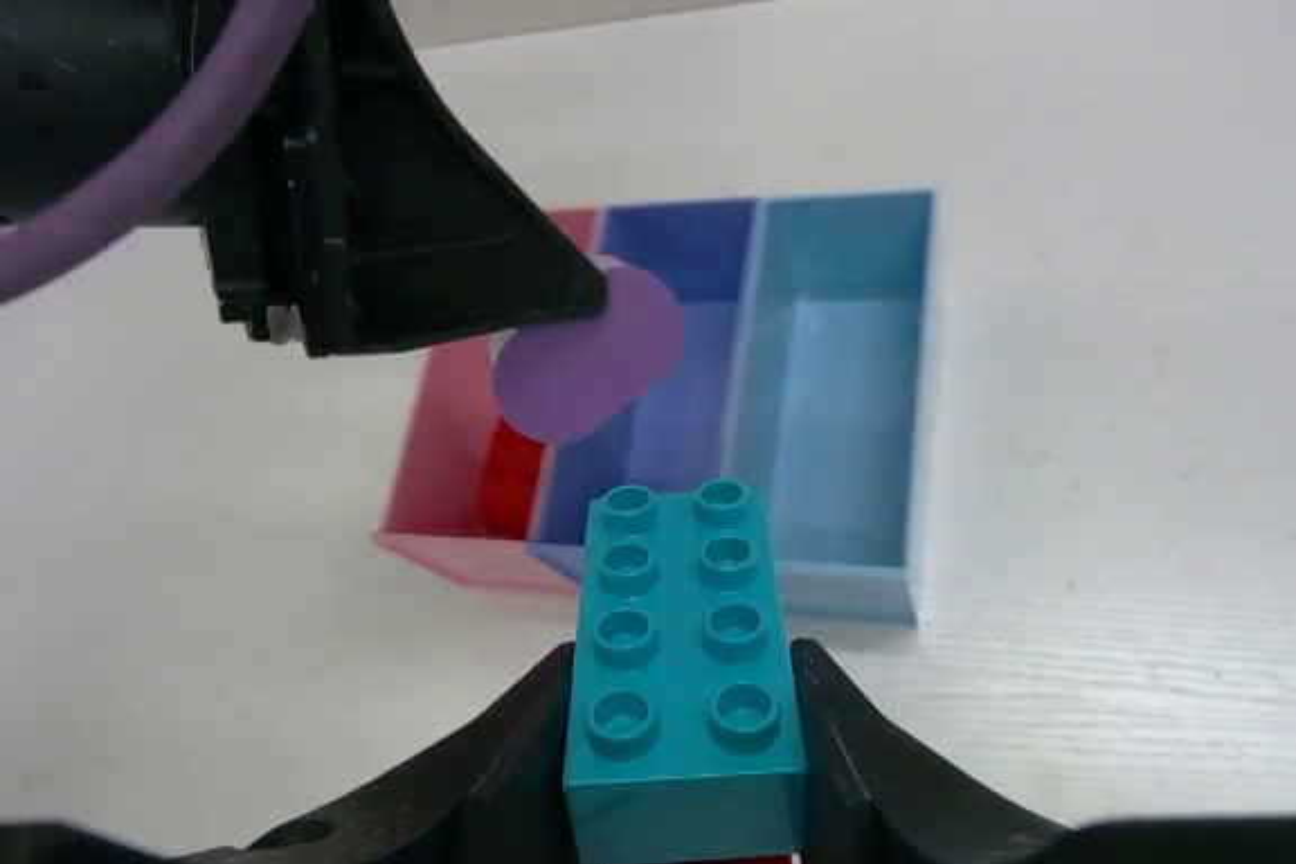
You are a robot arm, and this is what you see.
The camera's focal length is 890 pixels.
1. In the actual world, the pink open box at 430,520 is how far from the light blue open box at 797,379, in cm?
Roughly 18.4 cm in a straight line.
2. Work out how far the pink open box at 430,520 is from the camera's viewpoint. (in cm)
The depth is 40.7 cm.
